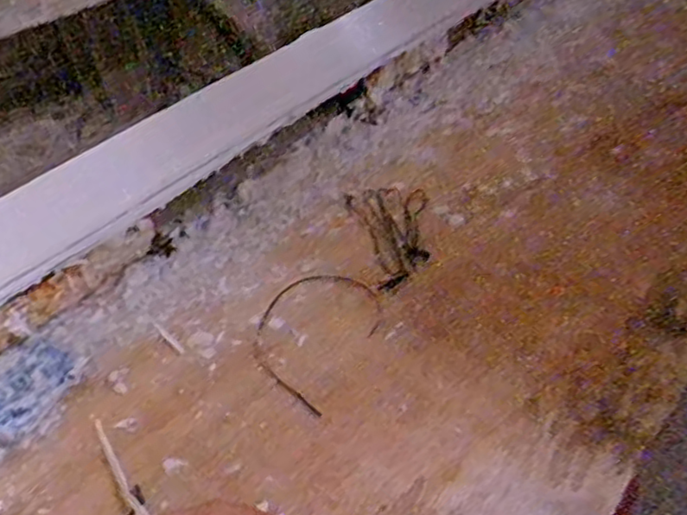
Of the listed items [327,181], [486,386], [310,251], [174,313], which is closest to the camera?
[486,386]

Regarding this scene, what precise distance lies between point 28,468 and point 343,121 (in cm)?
53.6

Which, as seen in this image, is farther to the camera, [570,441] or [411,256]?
[411,256]

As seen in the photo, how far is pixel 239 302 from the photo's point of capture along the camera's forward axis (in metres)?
0.607

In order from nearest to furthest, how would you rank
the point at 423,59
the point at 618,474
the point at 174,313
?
1. the point at 618,474
2. the point at 174,313
3. the point at 423,59

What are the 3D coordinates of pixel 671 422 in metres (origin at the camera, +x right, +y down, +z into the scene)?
(0.232, 0.117, 0.492)

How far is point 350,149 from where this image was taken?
794mm

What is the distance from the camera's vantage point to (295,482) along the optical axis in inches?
18.71

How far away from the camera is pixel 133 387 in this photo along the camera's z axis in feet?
1.768

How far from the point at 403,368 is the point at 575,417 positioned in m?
0.135

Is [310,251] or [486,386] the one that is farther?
[310,251]

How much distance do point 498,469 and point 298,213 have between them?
0.337 m

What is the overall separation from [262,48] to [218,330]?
4.635 feet

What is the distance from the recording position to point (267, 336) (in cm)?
57.9

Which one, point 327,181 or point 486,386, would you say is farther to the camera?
point 327,181

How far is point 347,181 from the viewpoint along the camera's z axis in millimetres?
749

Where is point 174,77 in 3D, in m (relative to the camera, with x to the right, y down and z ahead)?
(-0.344, -0.366, 1.359)

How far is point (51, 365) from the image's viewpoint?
1.745 ft

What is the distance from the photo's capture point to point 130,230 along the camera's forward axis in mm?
619

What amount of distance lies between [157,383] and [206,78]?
89.7cm

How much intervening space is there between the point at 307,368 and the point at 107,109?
1665 millimetres

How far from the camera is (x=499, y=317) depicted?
1.946 ft

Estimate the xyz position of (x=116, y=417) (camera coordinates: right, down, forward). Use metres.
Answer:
(-0.176, 0.124, 0.516)
